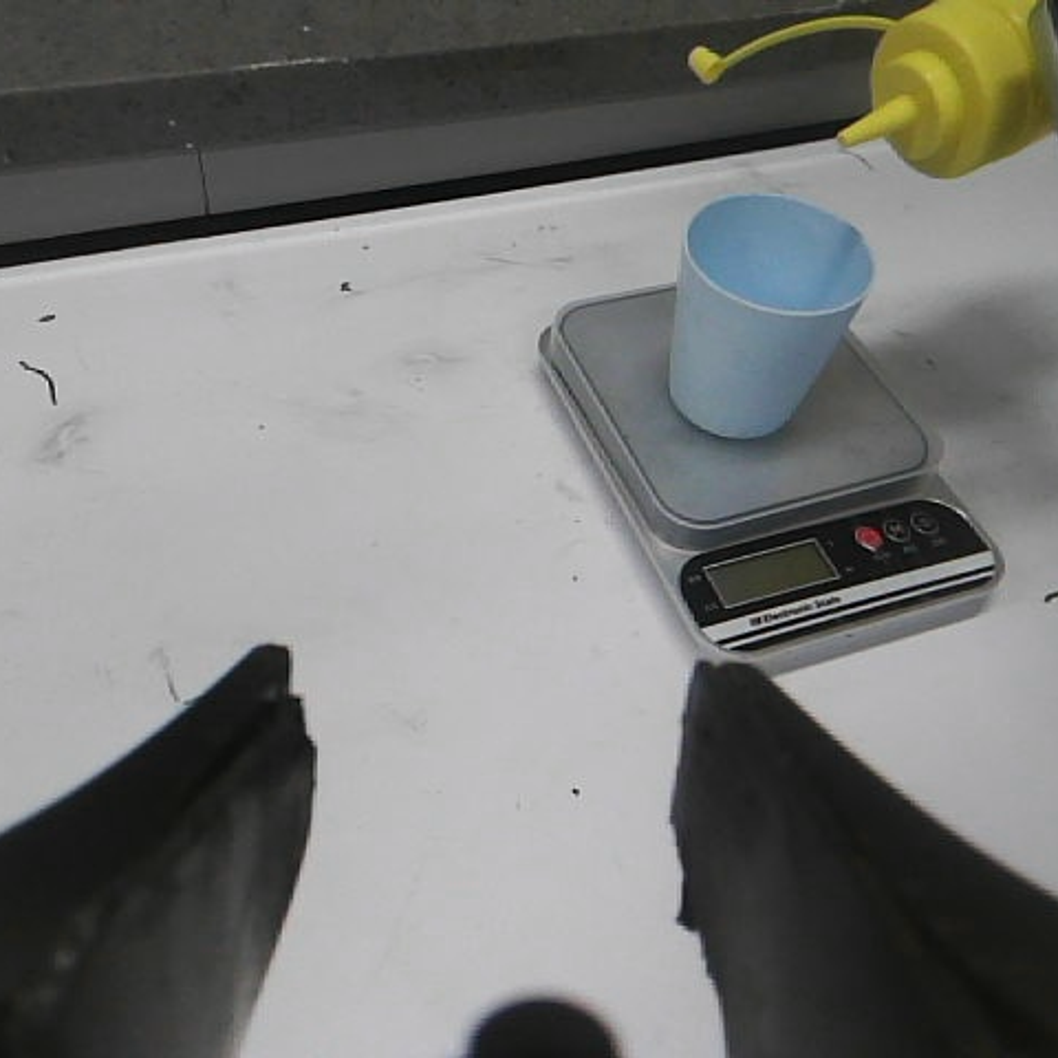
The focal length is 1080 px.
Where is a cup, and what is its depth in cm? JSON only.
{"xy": [776, 274], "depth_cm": 45.8}
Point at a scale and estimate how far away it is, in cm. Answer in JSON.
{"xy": [812, 541], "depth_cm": 45.7}
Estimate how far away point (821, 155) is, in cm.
70.6
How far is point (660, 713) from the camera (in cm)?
42.1
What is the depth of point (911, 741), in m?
0.423
